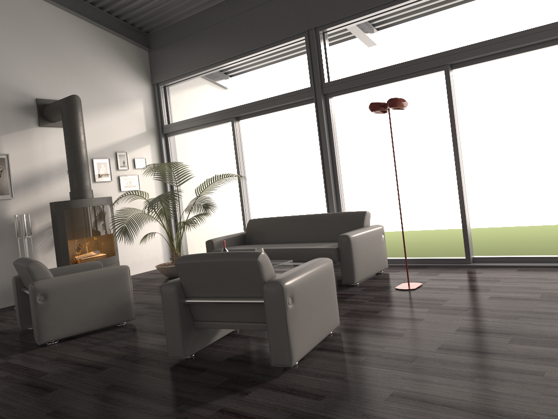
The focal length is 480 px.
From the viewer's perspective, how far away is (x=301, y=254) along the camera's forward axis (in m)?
5.17

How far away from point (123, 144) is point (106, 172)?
0.56 meters

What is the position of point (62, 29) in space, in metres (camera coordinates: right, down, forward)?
(-3.12, -2.33, 6.98)

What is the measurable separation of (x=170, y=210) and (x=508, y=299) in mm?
5421

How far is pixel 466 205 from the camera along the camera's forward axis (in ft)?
17.6

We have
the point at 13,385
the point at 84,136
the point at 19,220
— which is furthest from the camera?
the point at 84,136

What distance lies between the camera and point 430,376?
8.38 feet

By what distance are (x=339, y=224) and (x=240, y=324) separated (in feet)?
9.00

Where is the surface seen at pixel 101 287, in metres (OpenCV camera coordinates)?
(-1.57, 0.85, 4.27)

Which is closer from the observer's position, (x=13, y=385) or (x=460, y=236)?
(x=13, y=385)

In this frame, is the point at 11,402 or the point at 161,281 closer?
the point at 11,402

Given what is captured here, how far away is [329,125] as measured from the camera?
6.25 metres

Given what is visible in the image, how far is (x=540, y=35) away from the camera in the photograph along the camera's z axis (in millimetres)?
4697

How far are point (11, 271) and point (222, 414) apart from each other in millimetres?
4872

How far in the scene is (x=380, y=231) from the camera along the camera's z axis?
17.8 feet

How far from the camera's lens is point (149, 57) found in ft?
26.8

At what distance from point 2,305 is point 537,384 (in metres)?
5.98

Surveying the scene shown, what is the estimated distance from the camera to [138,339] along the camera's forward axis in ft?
12.8

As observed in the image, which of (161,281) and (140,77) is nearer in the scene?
(161,281)

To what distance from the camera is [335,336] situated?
340cm

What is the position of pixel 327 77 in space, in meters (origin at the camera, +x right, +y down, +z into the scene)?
(0.64, -1.48, 6.31)

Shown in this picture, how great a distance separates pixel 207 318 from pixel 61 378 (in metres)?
1.03

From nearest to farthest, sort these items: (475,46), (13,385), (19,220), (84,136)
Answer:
(13,385), (475,46), (19,220), (84,136)
